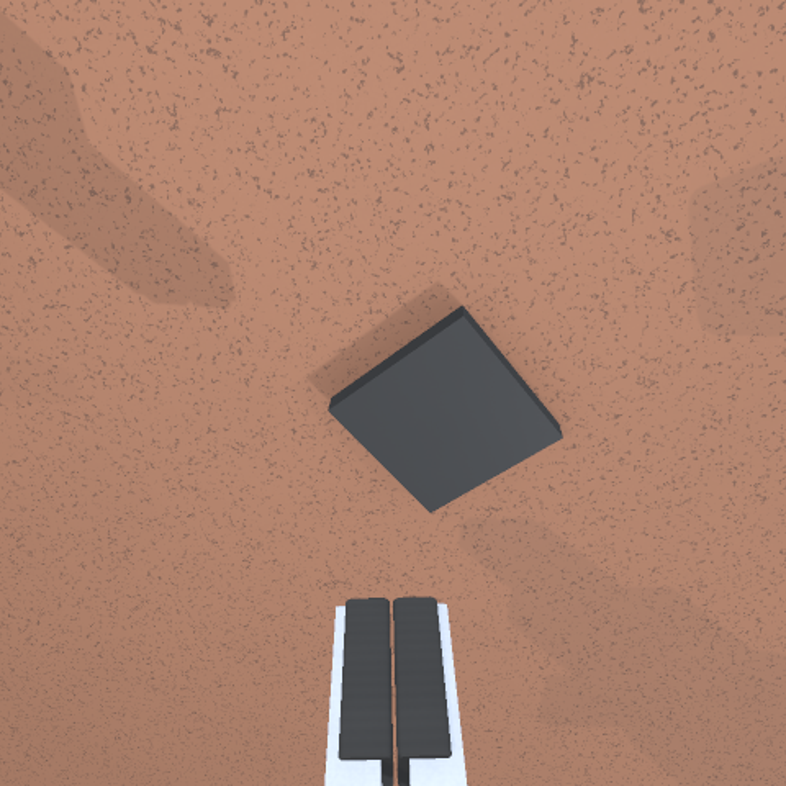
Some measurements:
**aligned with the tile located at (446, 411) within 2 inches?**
Yep

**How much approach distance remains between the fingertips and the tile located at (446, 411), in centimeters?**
5.4 centimeters

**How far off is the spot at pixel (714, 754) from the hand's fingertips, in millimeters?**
209 millimeters

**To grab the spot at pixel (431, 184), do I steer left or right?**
Right

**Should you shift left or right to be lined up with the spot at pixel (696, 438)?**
Right

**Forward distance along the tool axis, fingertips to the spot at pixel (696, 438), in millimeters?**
54 millimeters

